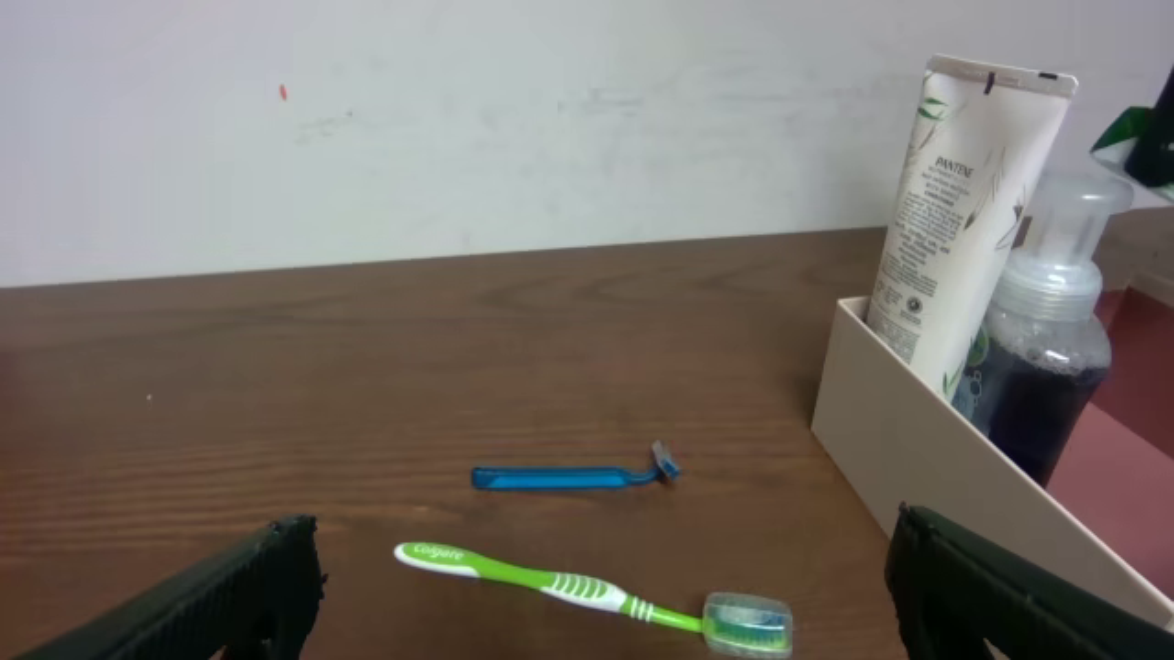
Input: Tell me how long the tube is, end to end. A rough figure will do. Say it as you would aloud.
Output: five inches
